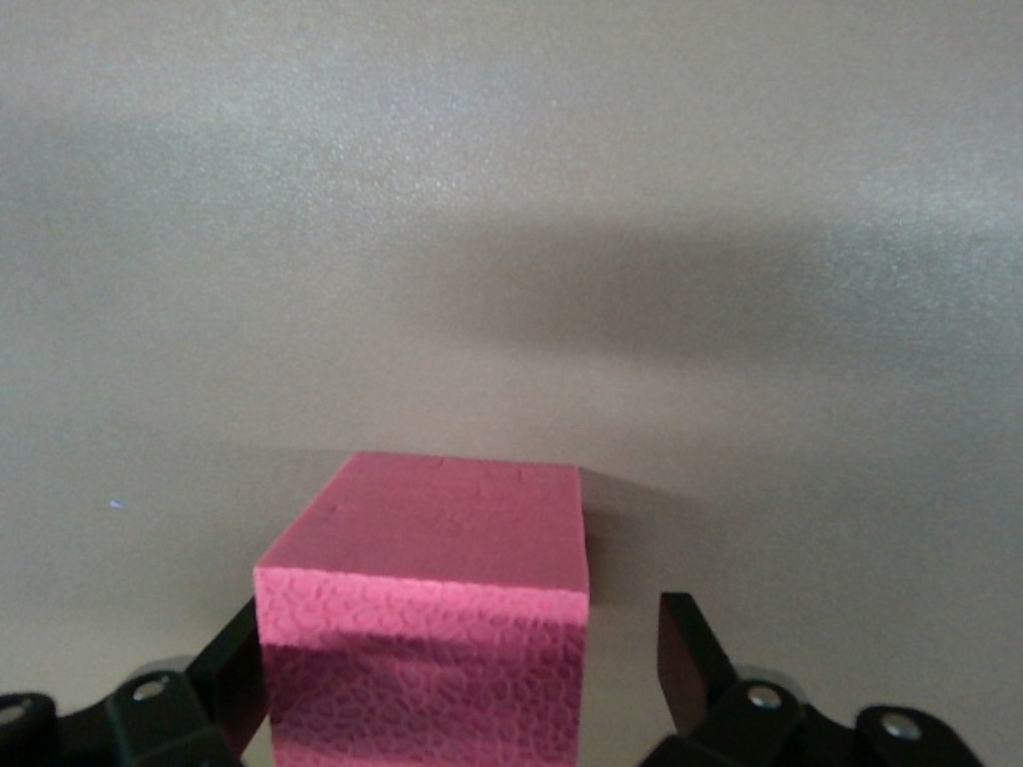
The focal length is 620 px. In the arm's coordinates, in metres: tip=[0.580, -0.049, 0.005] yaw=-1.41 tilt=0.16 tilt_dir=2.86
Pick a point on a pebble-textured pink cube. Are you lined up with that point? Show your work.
Pebble-textured pink cube: at (430, 617)
Spot straight below the gripper: (482, 601)
Error right in the picture ≈ -0.002 m
Error up in the picture ≈ 0.034 m (as if seen from straight overhead; perspective puts the point's pixel below the landing spot)
Picture right, in the arm's axes = (cos(yaw), sin(yaw)) = (cos(-1.41), sin(-1.41)) = (0.160, -0.987)
Picture up, in the arm's axes = (-sin(yaw), cos(yaw)) = (0.987, 0.160)
Move = error right × picture right + error up × picture up = -0.002 × (0.160, -0.987) + 0.034 × (0.987, 0.160) = (0.033, 0.007) m
Goal = tip + move = (0.580, -0.049) + (0.033, 0.007) = (0.613, -0.042) m
Distance to move = √(0.033² + 0.007²) = 0.034 m
Lined up (within 0.02 m)? 0.034 ≥ 0.02, so no
